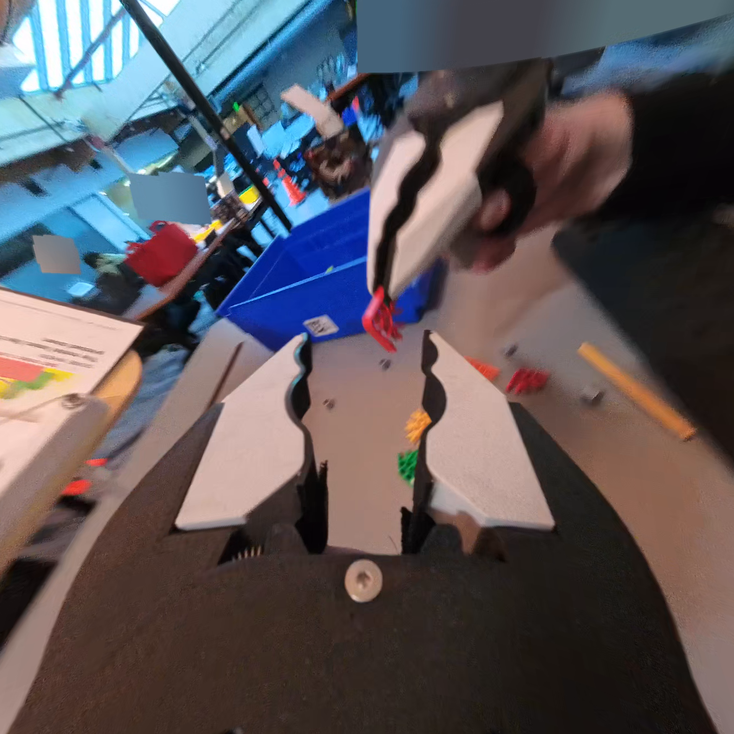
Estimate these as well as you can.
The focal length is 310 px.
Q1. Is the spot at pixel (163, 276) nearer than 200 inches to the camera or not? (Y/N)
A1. Y.

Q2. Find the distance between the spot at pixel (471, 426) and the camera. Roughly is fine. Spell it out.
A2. Three inches.

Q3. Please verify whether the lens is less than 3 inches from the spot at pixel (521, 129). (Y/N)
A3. N.

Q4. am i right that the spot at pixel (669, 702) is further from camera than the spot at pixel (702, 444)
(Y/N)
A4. N.

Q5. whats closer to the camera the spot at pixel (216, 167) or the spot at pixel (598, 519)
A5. The spot at pixel (598, 519).

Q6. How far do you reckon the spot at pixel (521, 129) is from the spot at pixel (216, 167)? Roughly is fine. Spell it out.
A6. One hundred thirty-eight inches.

